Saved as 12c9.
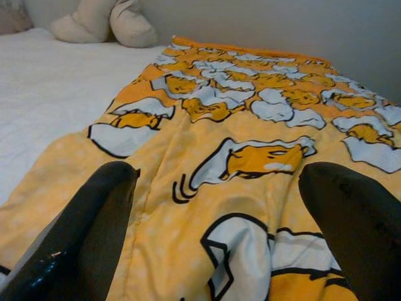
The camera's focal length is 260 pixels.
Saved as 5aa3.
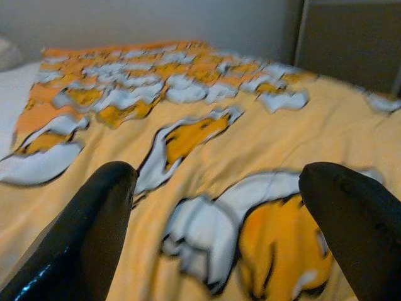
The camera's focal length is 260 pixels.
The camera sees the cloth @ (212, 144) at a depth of 40.3 centimetres.
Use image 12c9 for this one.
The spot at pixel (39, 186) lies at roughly 32.3 centimetres from the camera.
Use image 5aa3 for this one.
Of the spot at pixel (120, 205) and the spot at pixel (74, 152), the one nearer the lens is the spot at pixel (120, 205).
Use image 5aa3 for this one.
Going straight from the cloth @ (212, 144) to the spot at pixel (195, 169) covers 6.8 centimetres.
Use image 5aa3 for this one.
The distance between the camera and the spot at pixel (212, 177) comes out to 34.4 centimetres.
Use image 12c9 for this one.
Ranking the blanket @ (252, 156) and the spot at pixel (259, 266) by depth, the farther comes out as the blanket @ (252, 156).
